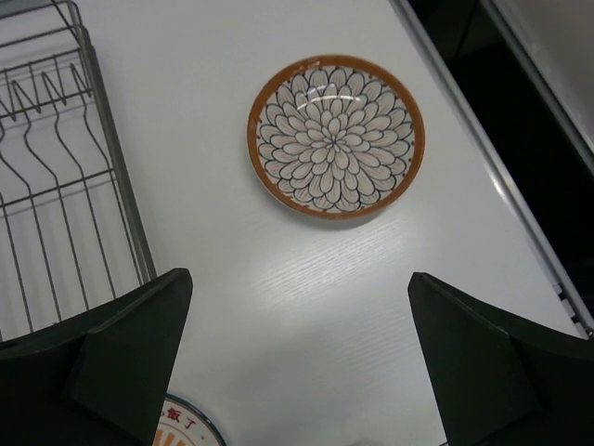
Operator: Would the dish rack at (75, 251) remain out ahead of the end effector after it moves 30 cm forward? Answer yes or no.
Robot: no
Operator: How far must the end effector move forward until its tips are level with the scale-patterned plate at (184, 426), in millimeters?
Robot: 10 mm
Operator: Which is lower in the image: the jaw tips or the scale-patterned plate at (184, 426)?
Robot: the scale-patterned plate at (184, 426)
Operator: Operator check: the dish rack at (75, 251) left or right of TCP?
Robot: left
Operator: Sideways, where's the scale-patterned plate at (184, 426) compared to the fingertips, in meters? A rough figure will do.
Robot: left: 0.12 m
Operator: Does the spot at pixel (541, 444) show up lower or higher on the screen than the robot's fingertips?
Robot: lower
